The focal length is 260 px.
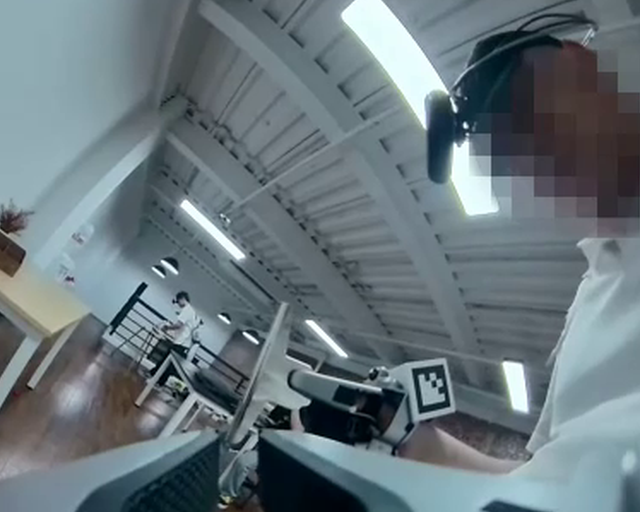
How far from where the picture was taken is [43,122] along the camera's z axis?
91.7 cm

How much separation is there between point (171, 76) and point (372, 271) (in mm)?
3014

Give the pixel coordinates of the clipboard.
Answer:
[260, 372]

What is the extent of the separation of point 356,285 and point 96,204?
11.181 ft

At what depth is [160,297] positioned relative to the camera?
3.920m

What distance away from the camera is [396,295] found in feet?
11.473

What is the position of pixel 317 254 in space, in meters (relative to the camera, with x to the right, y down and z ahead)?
(-0.030, -0.025, 3.460)

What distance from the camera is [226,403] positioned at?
1604mm

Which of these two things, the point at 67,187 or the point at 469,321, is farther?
the point at 469,321

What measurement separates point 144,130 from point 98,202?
870mm

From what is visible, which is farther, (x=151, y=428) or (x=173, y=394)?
(x=173, y=394)

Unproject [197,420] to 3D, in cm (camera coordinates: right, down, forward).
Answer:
(-158.5, 225.0, 278.6)

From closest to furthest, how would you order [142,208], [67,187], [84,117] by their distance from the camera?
[84,117]
[67,187]
[142,208]

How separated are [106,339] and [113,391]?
1.758 meters

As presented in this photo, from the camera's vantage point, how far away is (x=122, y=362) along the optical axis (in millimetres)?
2695

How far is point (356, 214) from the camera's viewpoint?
2.752m

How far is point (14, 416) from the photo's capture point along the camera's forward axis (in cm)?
56.0

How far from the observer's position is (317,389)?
0.254m
